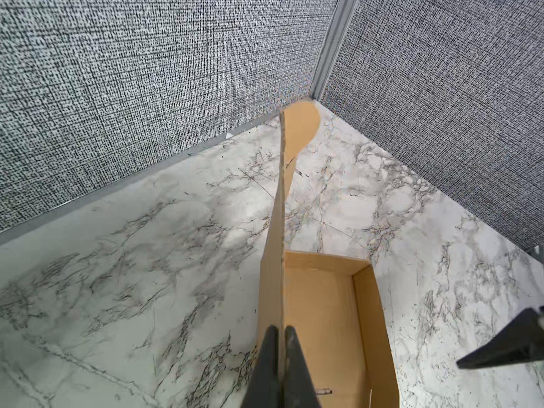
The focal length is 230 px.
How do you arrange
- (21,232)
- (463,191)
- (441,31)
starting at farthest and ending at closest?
(463,191), (441,31), (21,232)

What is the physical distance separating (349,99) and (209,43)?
45.6 cm

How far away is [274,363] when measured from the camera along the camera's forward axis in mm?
69

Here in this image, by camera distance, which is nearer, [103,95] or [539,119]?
[103,95]

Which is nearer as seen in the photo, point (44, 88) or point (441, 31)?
point (44, 88)

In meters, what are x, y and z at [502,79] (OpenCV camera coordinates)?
(0.487, -0.248, 0.475)

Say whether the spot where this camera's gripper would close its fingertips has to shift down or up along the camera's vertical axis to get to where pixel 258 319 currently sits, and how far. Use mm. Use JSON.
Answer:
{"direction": "down", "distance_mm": 88}

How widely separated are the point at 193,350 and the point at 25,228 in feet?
0.868

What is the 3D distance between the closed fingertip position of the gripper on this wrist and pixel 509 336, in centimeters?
22.4

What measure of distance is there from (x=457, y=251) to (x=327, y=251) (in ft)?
0.999

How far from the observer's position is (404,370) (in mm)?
309

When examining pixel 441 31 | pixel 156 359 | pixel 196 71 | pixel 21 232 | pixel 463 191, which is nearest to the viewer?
pixel 156 359

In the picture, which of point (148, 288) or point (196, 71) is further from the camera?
point (196, 71)

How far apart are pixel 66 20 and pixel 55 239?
0.238 meters

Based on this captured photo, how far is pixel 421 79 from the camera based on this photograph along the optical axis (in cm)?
56.1

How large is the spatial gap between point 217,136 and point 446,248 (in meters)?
0.530

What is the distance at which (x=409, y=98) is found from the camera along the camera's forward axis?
1.947 feet

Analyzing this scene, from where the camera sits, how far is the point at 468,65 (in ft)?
1.636

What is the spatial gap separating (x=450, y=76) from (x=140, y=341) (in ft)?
2.469

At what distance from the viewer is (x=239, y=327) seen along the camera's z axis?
0.290m

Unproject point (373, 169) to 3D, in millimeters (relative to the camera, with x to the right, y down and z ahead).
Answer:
(252, -79, 560)

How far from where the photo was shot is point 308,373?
68 mm

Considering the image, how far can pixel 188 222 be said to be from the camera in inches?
14.05

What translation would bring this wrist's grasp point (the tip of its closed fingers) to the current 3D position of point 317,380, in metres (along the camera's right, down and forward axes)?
(0.053, 0.150, 0.180)

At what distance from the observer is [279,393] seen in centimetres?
6.4

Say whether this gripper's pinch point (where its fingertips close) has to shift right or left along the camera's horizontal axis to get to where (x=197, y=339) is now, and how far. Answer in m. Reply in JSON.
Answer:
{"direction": "left", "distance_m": 0.091}

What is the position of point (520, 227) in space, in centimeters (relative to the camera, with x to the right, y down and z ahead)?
(63.6, 5.7, 56.7)
